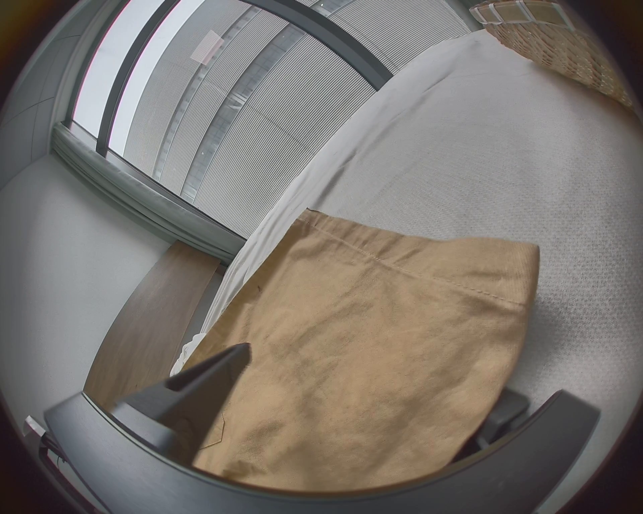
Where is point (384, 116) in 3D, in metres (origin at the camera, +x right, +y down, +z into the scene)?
(0.124, -0.275, 0.268)

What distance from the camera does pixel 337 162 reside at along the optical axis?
1.110 feet

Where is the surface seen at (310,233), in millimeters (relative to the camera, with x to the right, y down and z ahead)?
(-13, -30, 207)

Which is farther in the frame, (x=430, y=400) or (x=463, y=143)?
(x=463, y=143)

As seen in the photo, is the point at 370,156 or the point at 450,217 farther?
the point at 370,156

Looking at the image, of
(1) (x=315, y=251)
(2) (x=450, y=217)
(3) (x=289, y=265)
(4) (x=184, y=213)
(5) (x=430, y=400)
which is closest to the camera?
(5) (x=430, y=400)

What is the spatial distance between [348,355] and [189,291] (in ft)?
3.99

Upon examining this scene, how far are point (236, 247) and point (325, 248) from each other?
3.981ft

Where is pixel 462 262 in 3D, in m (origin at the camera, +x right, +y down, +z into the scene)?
(0.067, 0.002, 0.068)

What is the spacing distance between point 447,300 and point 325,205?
0.21m

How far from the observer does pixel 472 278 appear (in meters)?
0.06

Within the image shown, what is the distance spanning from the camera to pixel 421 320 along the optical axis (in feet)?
0.23

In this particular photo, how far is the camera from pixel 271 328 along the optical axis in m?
0.16

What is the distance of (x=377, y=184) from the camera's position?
0.17 m

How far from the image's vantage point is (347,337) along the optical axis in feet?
0.31

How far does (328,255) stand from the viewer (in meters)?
0.16

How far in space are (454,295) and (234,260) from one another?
1.23 m

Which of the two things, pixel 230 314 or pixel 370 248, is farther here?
pixel 230 314

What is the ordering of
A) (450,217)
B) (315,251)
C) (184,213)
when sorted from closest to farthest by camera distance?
(450,217), (315,251), (184,213)

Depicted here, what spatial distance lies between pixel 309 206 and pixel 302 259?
14.5 centimetres

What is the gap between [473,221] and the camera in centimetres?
7.0

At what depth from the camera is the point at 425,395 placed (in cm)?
5.2

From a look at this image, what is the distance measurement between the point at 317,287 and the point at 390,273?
6.5 centimetres
